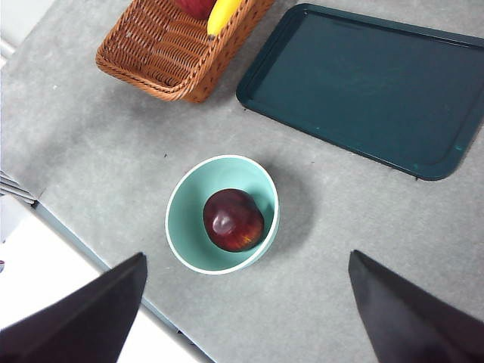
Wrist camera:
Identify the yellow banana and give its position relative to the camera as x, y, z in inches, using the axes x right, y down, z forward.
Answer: (-1.2, -8.2, 17.1)
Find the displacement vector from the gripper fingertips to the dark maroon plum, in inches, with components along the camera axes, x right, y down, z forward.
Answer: (-0.6, 0.3, 7.9)
